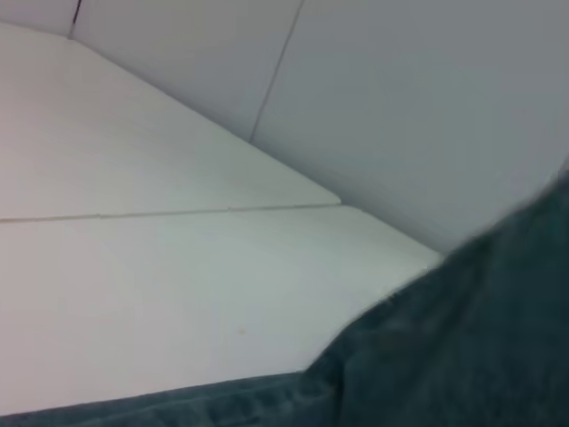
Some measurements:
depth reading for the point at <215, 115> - 89.0 cm
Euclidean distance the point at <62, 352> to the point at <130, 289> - 7.8 cm
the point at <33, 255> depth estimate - 35.1 cm
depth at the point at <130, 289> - 35.8 cm
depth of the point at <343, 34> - 77.3 cm
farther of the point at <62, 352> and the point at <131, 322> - the point at <131, 322>
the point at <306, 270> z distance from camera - 48.9 cm
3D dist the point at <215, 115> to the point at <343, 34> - 22.3 cm
